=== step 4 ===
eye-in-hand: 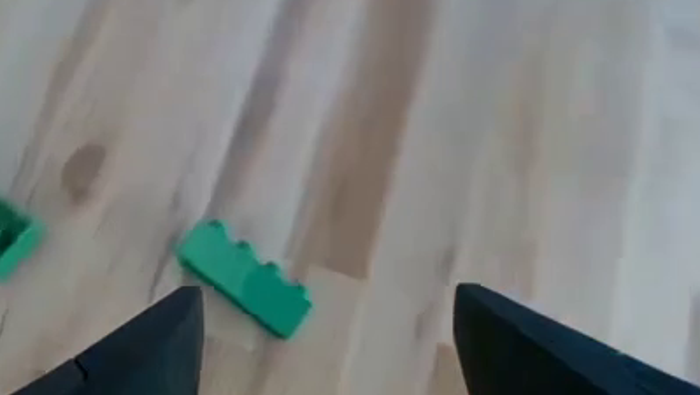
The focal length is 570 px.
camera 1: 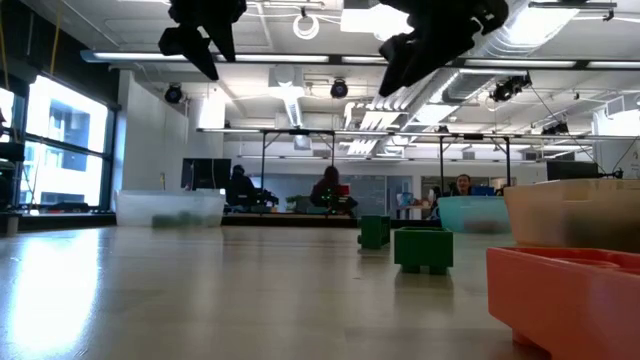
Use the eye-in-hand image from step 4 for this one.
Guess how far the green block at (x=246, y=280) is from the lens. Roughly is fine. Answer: Roughly 26 cm
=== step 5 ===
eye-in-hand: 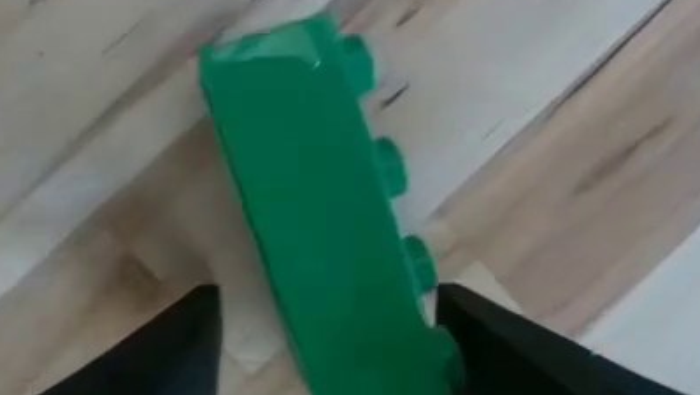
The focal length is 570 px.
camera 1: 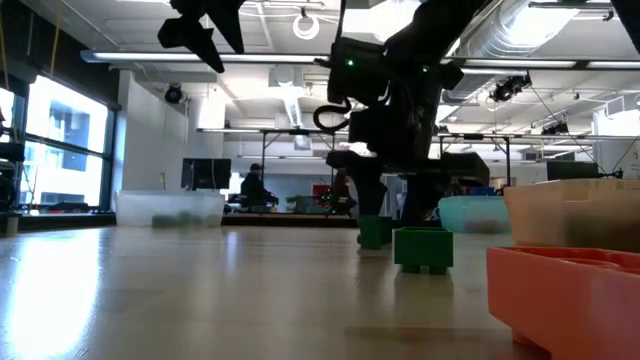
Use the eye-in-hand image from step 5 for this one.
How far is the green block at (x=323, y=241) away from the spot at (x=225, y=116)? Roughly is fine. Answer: Roughly 2 cm
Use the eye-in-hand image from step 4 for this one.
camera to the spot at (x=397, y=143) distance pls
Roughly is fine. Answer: Roughly 32 cm
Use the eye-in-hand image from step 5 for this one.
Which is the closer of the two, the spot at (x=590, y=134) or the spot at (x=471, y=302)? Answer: The spot at (x=471, y=302)
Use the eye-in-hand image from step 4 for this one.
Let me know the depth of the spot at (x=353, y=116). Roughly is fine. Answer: Roughly 32 cm
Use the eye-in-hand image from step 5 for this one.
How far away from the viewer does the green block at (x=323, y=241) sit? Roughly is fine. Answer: Roughly 8 cm
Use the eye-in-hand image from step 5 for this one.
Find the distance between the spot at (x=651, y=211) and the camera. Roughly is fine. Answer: Roughly 13 cm
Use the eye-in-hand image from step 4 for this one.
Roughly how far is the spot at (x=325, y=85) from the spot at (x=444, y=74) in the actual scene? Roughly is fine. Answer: Roughly 7 cm
